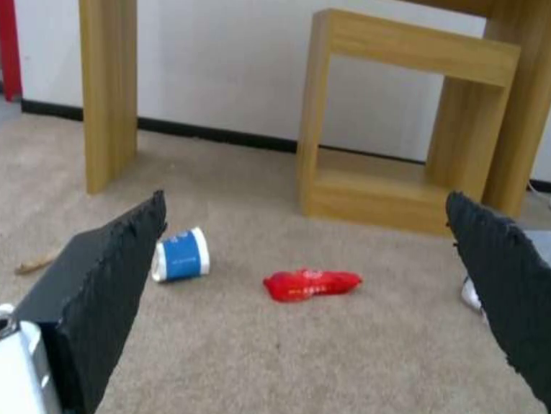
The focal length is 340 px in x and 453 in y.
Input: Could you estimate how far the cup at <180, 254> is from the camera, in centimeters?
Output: 73.7 cm.
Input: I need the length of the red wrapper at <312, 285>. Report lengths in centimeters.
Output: 22.3 cm.
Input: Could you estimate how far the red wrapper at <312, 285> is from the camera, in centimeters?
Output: 76.5 cm.
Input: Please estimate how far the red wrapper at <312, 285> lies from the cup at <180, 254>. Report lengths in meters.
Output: 0.293 m.
